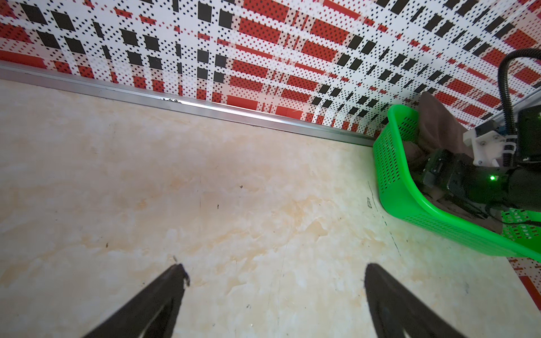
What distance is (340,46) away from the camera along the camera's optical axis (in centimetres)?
35.3

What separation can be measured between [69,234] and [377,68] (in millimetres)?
551

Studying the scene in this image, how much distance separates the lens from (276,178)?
345 millimetres

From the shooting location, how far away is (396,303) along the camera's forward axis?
7.1 centimetres

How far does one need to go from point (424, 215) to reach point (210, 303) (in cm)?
35.8

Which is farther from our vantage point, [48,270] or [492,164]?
[492,164]

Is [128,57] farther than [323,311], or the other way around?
[128,57]

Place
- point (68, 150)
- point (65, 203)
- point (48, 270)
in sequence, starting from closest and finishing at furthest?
point (48, 270) < point (65, 203) < point (68, 150)

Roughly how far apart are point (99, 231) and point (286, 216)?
24.4 cm

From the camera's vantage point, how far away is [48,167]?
0.772 ft

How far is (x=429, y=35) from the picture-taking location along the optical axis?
1.141ft

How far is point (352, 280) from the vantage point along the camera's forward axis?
0.299 metres

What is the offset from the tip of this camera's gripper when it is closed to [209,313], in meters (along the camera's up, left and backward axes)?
(-0.108, 0.074, -0.124)

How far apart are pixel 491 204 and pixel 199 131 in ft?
1.582

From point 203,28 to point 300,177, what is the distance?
0.940ft

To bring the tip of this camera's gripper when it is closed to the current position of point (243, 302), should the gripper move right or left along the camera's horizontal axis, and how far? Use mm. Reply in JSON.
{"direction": "left", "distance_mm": 38}

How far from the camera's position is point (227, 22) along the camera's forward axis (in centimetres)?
30.2

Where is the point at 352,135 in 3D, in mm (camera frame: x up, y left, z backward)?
(79, -210, -505)

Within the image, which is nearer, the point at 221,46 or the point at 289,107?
the point at 221,46

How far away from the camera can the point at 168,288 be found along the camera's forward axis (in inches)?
3.25

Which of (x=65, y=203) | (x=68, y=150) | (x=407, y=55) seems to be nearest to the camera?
(x=65, y=203)

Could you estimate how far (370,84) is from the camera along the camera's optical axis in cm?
43.0

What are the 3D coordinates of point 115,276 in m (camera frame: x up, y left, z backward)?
(-0.112, 0.173, -0.207)

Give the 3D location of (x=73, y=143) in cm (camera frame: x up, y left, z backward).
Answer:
(3.1, 27.4, -25.9)

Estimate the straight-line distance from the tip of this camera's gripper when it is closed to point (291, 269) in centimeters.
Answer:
20.2

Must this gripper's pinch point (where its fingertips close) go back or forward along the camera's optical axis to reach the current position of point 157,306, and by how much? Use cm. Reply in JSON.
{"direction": "back", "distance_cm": 2.0}

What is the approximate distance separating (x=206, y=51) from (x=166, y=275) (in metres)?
0.354
